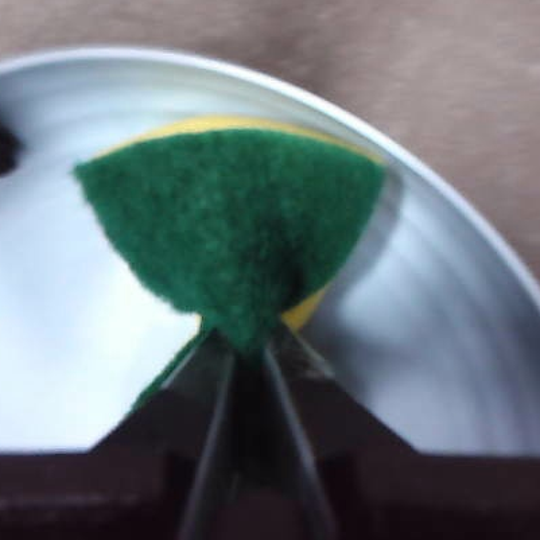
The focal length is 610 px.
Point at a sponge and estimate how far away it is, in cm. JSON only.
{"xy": [233, 216], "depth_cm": 11.8}
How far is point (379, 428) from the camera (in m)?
0.087
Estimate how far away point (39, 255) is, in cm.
19.9
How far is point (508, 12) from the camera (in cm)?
35.1
